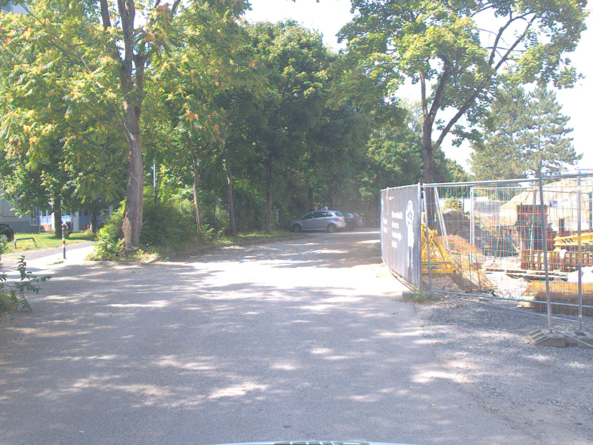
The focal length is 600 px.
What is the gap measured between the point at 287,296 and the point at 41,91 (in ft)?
31.4

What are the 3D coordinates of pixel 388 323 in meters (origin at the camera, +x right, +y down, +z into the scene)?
(1.29, 1.34, 8.39)

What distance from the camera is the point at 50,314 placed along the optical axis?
28.7 feet

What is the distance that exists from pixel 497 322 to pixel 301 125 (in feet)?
69.1

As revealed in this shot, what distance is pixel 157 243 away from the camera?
19.7 meters

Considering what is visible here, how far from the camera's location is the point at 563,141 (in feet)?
236

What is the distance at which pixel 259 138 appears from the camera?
27430 mm

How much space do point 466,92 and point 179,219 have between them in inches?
438

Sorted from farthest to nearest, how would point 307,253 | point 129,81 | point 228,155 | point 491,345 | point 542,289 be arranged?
point 228,155
point 307,253
point 129,81
point 542,289
point 491,345

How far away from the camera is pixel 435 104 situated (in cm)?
1904

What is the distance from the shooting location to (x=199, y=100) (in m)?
19.6

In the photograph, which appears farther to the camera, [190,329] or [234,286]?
[234,286]

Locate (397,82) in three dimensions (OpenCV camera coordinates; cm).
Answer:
(296, -390, 1753)

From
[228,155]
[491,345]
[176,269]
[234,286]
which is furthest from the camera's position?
[228,155]

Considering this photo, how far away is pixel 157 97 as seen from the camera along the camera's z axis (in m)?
19.4

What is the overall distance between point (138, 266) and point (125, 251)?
4.06 feet

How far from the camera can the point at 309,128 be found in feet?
102

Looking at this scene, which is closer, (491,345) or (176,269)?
(491,345)

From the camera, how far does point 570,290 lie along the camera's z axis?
9923 millimetres

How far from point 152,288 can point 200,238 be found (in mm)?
11099

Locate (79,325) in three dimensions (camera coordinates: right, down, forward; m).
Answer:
(-2.89, 1.30, 7.94)

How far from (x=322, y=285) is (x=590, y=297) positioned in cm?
513

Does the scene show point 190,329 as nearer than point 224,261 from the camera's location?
Yes
